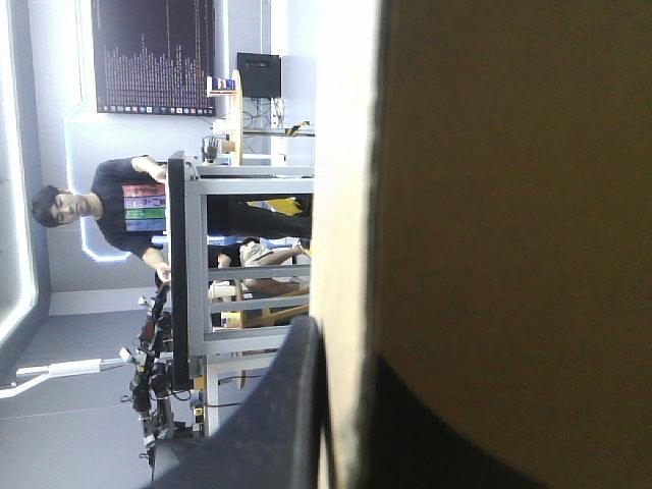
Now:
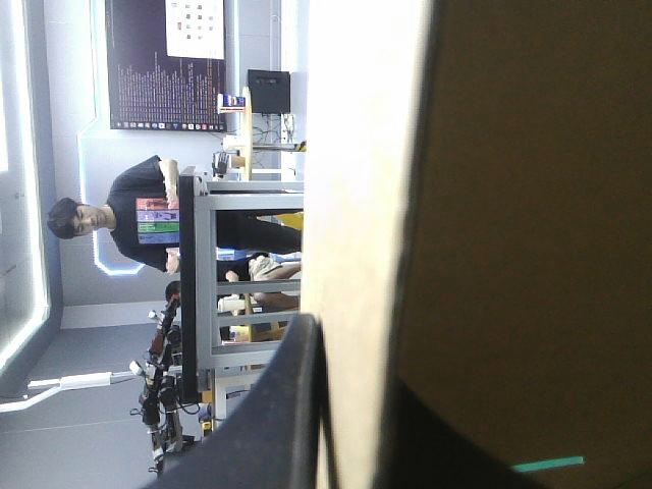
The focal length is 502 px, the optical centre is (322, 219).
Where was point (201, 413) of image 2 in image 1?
[192, 399]
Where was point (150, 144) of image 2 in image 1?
[138, 128]
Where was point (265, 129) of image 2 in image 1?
[255, 114]
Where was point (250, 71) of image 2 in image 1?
[239, 54]
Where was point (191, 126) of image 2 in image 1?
[179, 110]
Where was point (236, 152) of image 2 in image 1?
[226, 137]
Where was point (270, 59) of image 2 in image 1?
[260, 42]
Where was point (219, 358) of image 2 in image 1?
[211, 344]
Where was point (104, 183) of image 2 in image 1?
[91, 169]
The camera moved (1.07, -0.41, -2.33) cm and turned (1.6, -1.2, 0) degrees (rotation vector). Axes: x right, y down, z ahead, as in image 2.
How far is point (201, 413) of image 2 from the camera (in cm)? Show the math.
Same point in image 1: (192, 399)
Lens distortion: small
Without the rotation = (192, 399) rotated by (-1.6, 1.2, 0) degrees = (202, 414)
Shift in x = 202 - 201 = 1 px, too small to triangulate
Depth: about 245.2 cm
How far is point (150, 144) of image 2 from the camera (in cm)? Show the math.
Same point in image 1: (138, 128)
Lens distortion: small
Without the rotation = (138, 128) rotated by (-1.6, 1.2, 0) degrees = (151, 143)
Shift in x = 151 - 150 = 1 px, too small to triangulate
Depth: about 545.1 cm
